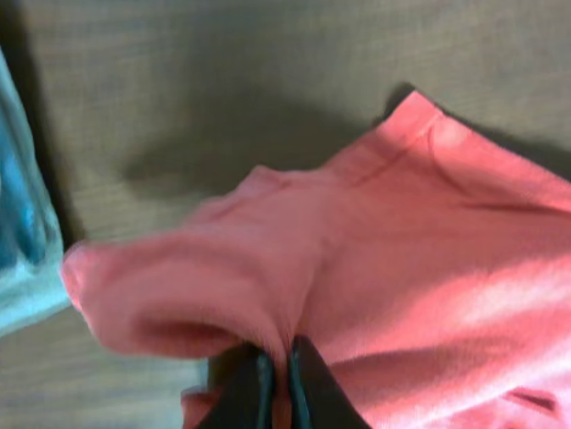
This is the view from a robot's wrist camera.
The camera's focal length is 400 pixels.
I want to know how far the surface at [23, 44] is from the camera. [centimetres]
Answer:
19.9 centimetres.
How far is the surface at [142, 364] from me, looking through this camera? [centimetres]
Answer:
20.6 centimetres.
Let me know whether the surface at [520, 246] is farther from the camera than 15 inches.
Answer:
No.
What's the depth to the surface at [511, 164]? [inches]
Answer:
8.1 inches.
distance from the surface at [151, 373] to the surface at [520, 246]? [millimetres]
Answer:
198 millimetres.
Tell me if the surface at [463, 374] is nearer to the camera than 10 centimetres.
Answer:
No.
